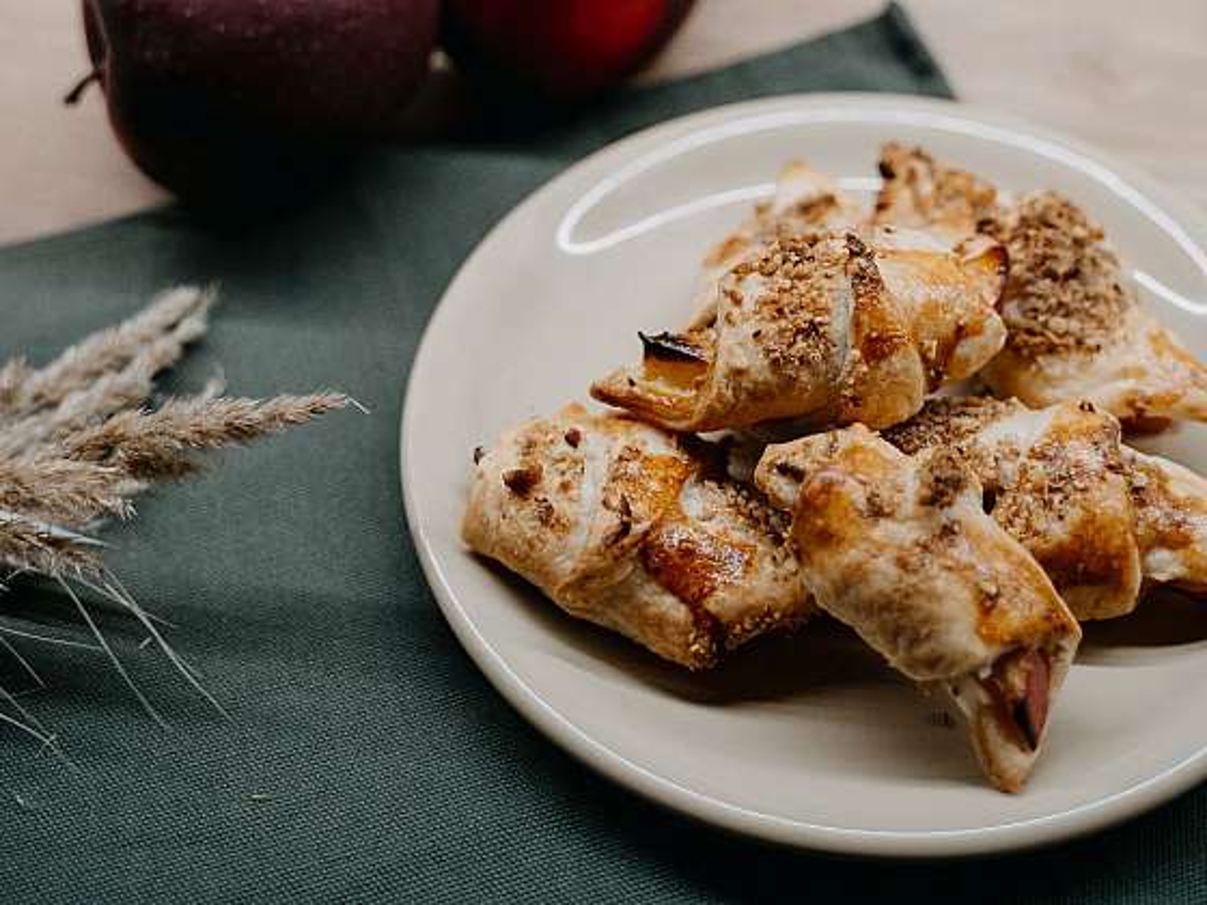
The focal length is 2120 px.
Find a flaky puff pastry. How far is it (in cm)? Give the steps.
Position in the image: (820, 335)
Opposite edges: (591, 391), (1001, 287)
Size in the image = sqrt((1001 - 591)^2 + (391 - 287)^2) = 423 px
Physical size: about 9.5 cm
Distance from the camera = focal length * physical size / size in the image = 2120 * 9.5 / 423 = 47.6 cm
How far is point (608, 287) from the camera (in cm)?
57.1
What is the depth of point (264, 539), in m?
0.531
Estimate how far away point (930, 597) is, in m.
0.435
